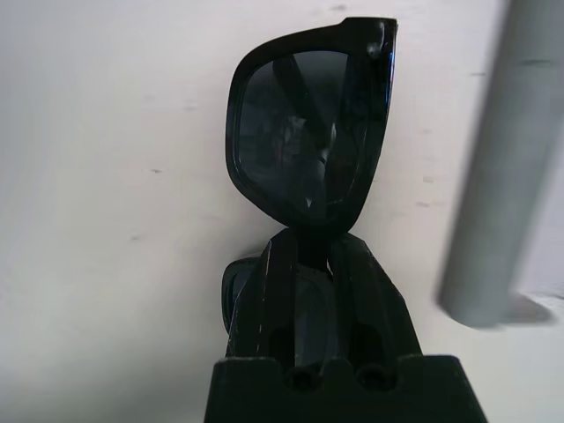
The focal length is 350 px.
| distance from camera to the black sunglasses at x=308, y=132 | 11.1 centimetres |
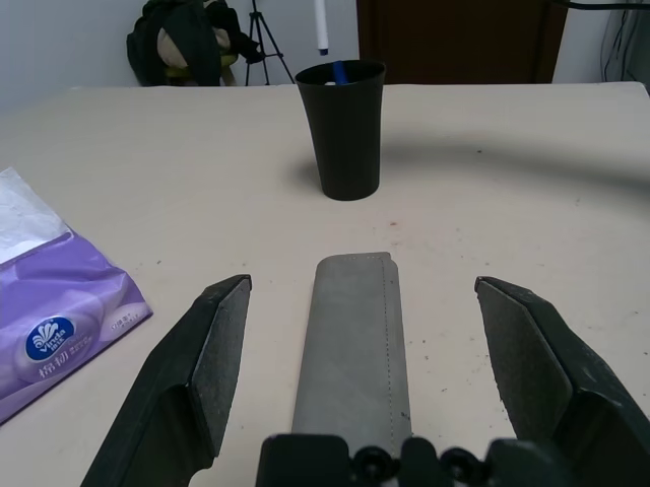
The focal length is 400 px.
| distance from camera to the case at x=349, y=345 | 22.1 centimetres |
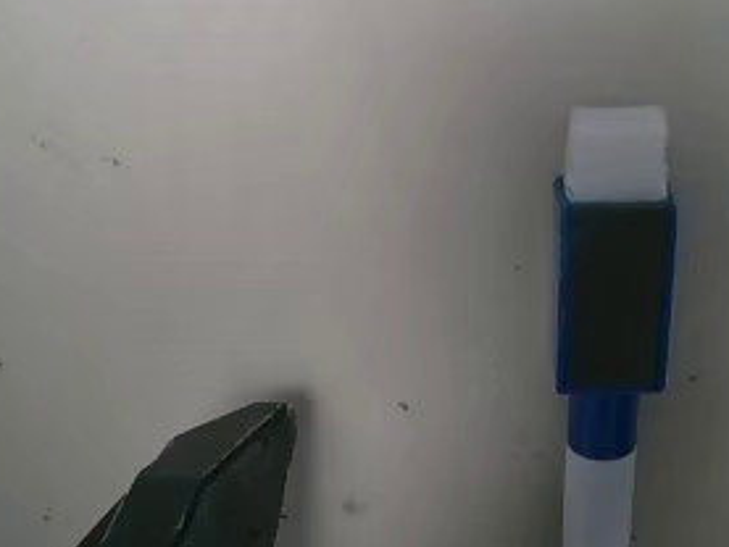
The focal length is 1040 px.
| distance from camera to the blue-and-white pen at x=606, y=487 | 13.1 centimetres |
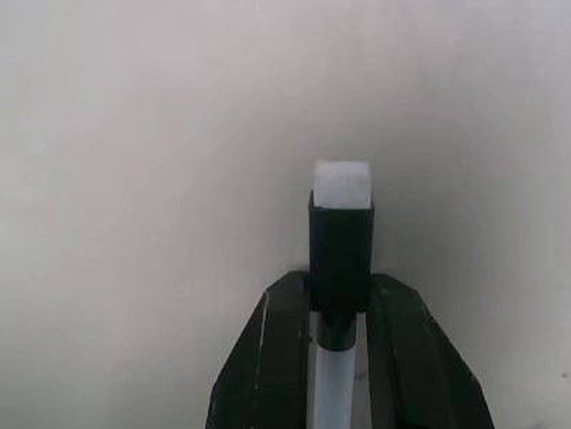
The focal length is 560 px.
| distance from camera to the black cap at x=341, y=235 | 11.7 centimetres |
